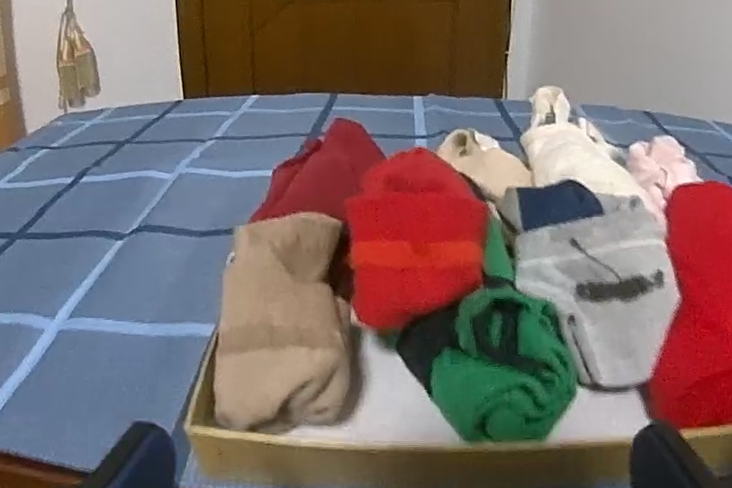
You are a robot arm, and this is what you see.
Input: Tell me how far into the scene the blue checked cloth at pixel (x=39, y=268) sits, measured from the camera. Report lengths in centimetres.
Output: About 30 cm
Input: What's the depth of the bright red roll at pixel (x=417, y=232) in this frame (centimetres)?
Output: About 21 cm
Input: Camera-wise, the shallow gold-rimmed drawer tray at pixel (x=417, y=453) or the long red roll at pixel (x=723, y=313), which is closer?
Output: The shallow gold-rimmed drawer tray
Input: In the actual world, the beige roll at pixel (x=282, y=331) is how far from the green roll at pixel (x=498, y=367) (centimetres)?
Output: About 8 cm
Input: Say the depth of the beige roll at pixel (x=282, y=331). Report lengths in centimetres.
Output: About 19 cm
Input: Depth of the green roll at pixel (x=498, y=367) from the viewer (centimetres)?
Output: About 19 cm
